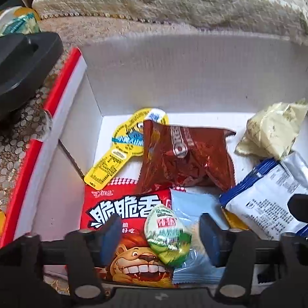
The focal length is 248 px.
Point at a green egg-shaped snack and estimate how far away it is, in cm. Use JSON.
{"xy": [168, 236], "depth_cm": 17.9}
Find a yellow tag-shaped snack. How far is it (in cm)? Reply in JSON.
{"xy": [124, 147], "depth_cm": 26.1}
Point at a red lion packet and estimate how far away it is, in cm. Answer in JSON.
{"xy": [130, 237], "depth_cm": 19.0}
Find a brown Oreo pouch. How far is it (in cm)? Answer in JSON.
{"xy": [185, 155], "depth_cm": 20.7}
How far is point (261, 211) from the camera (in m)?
0.180
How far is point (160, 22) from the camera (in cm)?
90.5
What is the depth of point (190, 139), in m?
0.213
